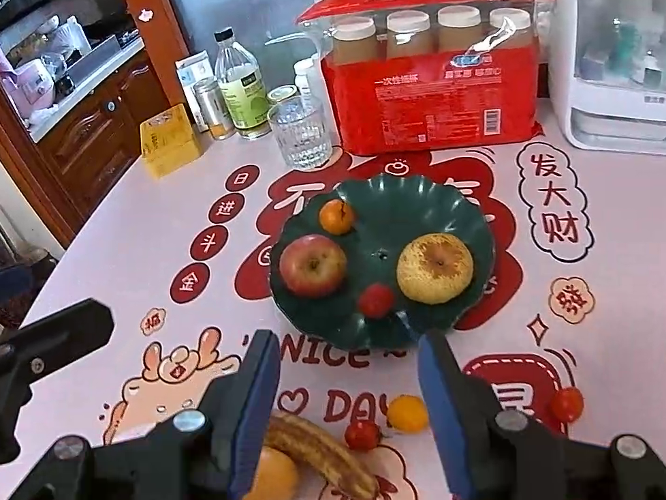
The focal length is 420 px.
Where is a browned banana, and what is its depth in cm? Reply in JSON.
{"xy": [320, 452], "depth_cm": 29.2}
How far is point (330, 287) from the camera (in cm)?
40.7
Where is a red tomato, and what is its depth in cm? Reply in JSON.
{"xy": [376, 300], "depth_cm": 38.5}
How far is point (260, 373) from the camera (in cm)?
9.7
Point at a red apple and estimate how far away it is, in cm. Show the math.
Position in the image: (313, 266)
Endpoints: (284, 285), (341, 247)
Apparent size = sqrt((341 - 284)**2 + (285 - 247)**2) = 69 px
Real size ~ 6.7 cm
Distance from the camera = focal length * real size / apparent size = 420 * 6.7 / 69 = 40.8 cm
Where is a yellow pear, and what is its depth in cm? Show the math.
Position in the image: (436, 268)
Endpoints: (396, 269), (474, 269)
Apparent size = 474 - 396 = 78 px
Real size ~ 7.3 cm
Distance from the camera = focal length * real size / apparent size = 420 * 7.3 / 78 = 39.3 cm
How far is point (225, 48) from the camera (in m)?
0.611
